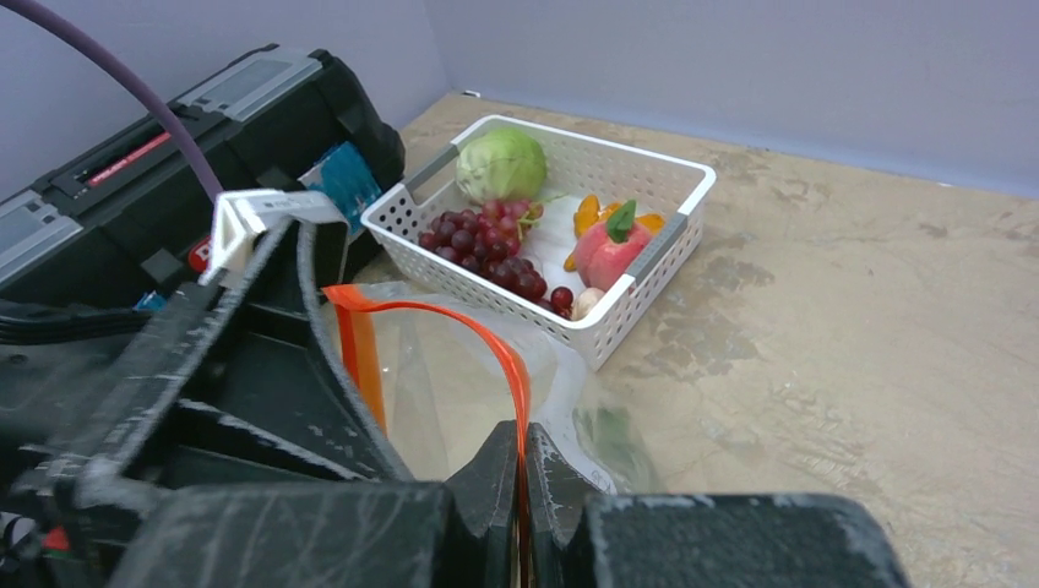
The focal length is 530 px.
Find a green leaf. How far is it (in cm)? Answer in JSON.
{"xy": [621, 219], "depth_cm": 46.0}
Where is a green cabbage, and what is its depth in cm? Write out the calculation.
Position in the image: (502, 170)
Edges: (456, 169), (545, 160)
Size in pixels = √((545 - 456)² + (169 - 160)²) = 89 px
Actual size ≈ 9.4 cm
Depth = focal length × actual size / size in pixels = 530 × 9.4 / 89 = 56.0 cm
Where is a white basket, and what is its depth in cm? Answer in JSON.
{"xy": [618, 172], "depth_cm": 54.1}
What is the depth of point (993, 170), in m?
0.494
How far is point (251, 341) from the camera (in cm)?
15.0
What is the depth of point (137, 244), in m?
0.421
